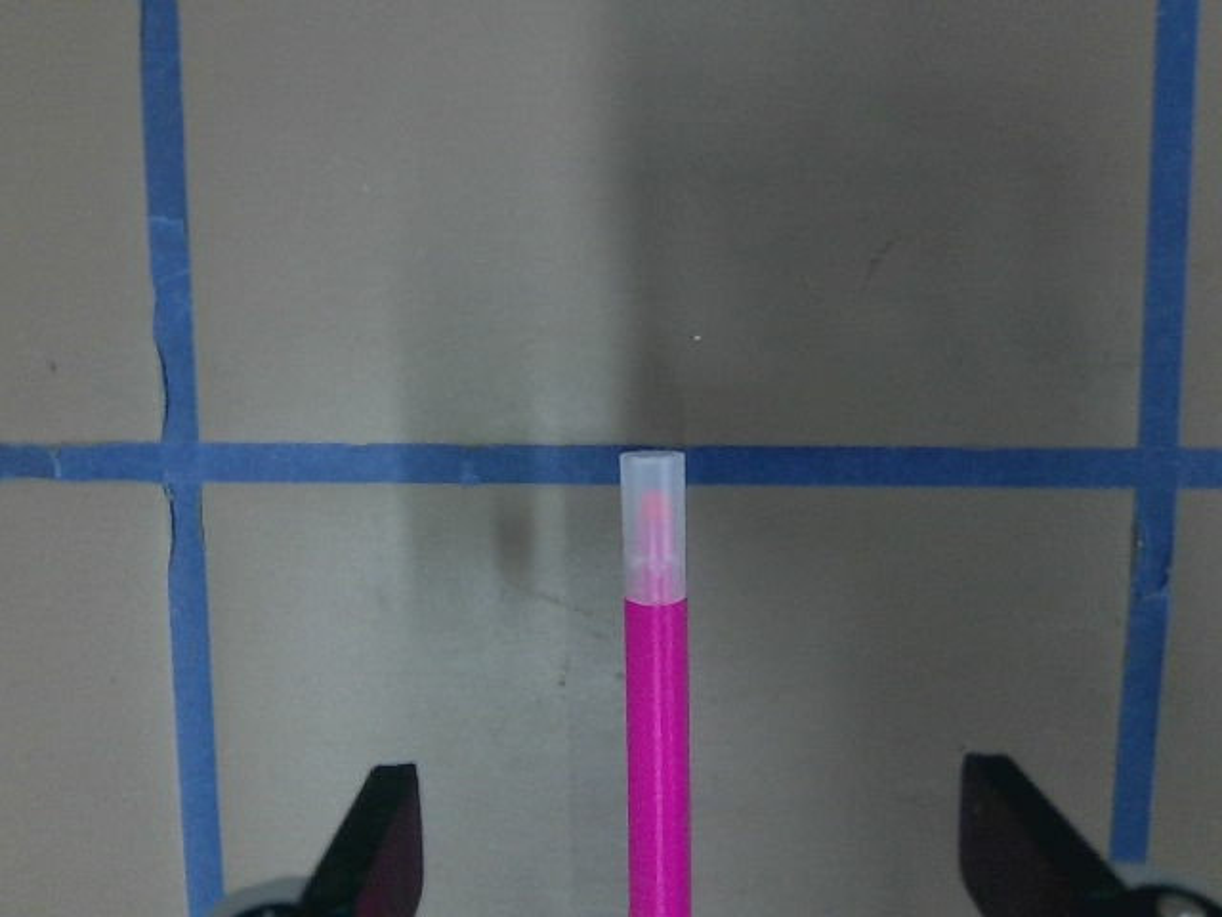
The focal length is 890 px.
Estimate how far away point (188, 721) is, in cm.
22.4
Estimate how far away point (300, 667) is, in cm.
22.3
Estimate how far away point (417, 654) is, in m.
0.222
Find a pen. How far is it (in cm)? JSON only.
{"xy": [652, 476], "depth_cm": 20.4}
